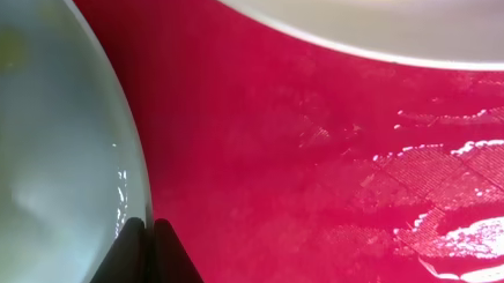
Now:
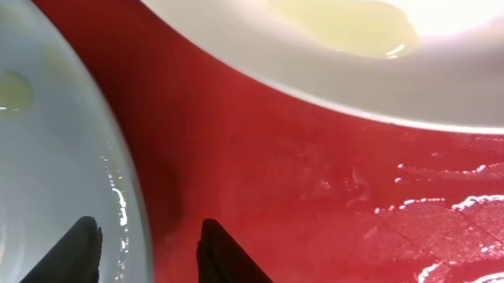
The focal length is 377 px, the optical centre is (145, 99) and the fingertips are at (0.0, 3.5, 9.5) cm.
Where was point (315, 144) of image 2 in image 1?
[315, 92]
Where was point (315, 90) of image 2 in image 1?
[317, 31]
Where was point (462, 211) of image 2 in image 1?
[460, 157]
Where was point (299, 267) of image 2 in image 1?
[297, 215]
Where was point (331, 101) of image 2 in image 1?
[333, 41]
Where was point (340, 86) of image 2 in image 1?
[342, 27]
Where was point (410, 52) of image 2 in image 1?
out of view
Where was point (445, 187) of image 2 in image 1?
[444, 132]
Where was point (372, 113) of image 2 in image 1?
[374, 52]
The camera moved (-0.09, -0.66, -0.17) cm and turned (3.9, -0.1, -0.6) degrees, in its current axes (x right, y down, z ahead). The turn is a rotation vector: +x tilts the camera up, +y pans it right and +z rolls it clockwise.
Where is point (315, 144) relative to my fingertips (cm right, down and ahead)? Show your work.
Same point in image 1: (315, 92)
Lens distortion: small
With the camera's turn undone = (315, 92) rotated by (-3.9, 0.1, 0.6) degrees = (316, 119)
Shift in y = 119 - 144 = -25 px
Pixels from centre = 119 - 99 = 20 px
Depth = (focal length × move down - pixels from centre × move ahead) / shift = (377 × (-0.66) - 20 × (-0.17)) / (-25) = (-248.82 - (-3.4)) / (-25) = -245.42 / (-25) = 9.8 cm
Right of the camera = (x - centre x) × depth / focal length = (315 - 145) × 9.8 / 377 = 4.4 cm
Down from the camera = (y - centre y) × depth / focal length = (144 - 99) × 9.8 / 377 = 1.2 cm
From the fingertips = (right, down, depth) - fingertips = (4.4, 1.2, 9.8) - (0.0, 3.5, 9.5) = (4.4, -2.3, 0.3) cm
Would closing now pinch that exact spot? no
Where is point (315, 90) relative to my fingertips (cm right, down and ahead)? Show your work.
Same point in image 1: (317, 31)
Lens distortion: small
With the camera's turn undone = (317, 31) rotated by (-3.9, 0.1, 0.6) degrees = (317, 59)
Shift in y = 59 - 90 = -31 px
Pixels from centre = 59 - 99 = -40 px
Depth = (focal length × move down - pixels from centre × move ahead) / shift = (377 × (-0.66) - (-40) × (-0.17)) / (-31) = (-248.82 - 6.8) / (-31) = -255.62 / (-31) = 8.2 cm
Right of the camera = (x - centre x) × depth / focal length = (315 - 145) × 8.2 / 377 = 3.7 cm
Down from the camera = (y - centre y) × depth / focal length = (90 - 99) × 8.2 / 377 = -0.2 cm
From the fingertips = (right, down, depth) - fingertips = (3.7, -0.2, 8.2) - (0.0, 3.5, 9.5) = (3.7, -3.7, -1.3) cm
Would closing now pinch that exact spot? no
